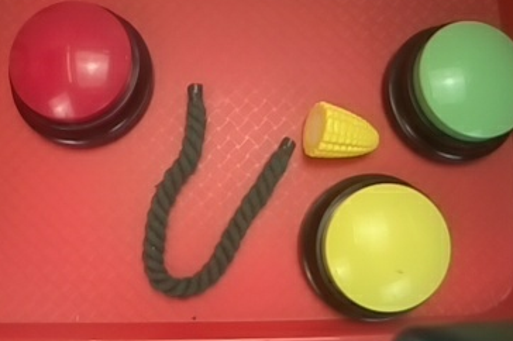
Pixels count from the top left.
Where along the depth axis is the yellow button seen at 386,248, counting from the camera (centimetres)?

Around 25.3 centimetres

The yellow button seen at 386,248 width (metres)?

Around 0.072 metres

